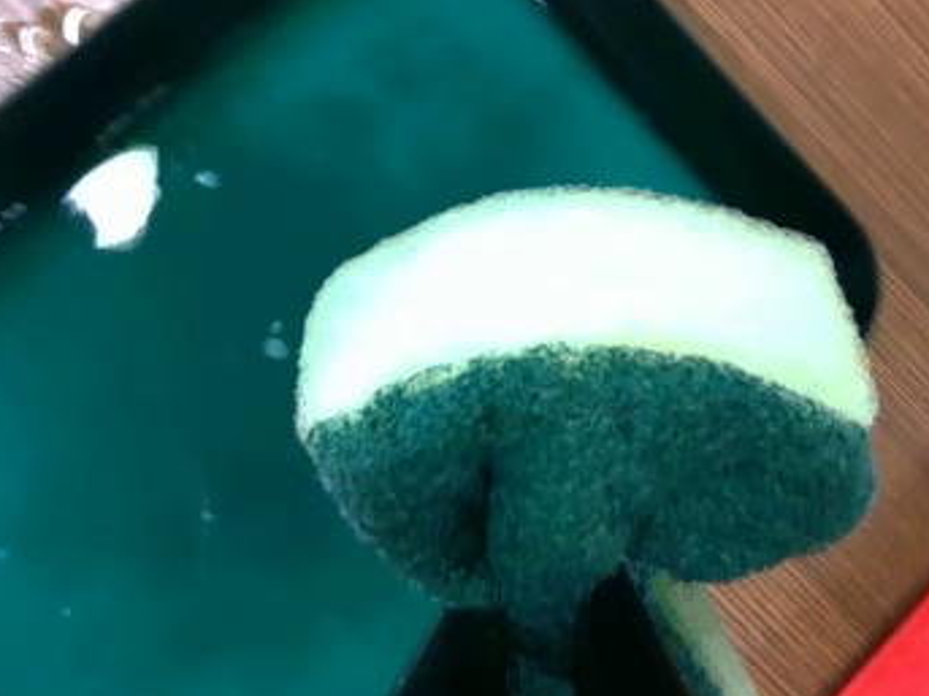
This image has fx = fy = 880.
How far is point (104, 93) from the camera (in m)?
0.215
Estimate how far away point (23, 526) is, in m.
0.215
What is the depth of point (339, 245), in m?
0.242
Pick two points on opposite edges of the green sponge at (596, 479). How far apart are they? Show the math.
Physical size ≈ 4.8 cm
Opposite edges: (323, 479), (873, 479)
Apparent size = 873 - 323 = 550 px
